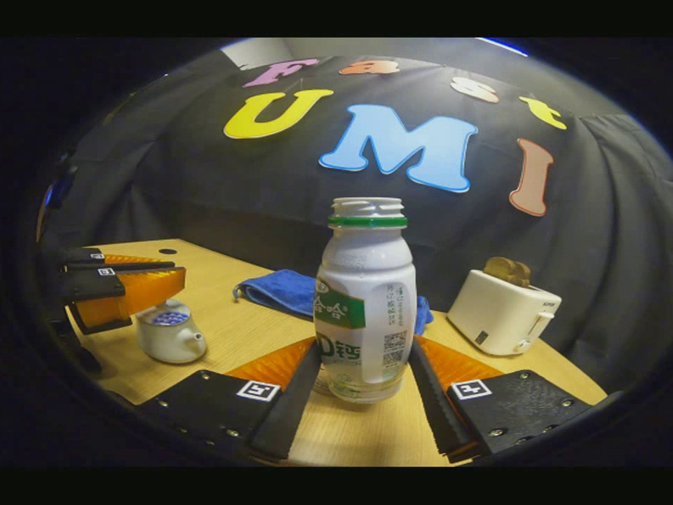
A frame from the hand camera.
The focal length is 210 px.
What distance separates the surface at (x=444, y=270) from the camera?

460 millimetres.

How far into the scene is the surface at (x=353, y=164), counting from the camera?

459 millimetres.

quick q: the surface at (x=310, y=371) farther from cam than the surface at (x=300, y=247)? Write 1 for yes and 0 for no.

0

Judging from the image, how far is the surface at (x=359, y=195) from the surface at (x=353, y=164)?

89 millimetres.

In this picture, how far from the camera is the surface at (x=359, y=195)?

471 millimetres.

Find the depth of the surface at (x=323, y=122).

450 millimetres.

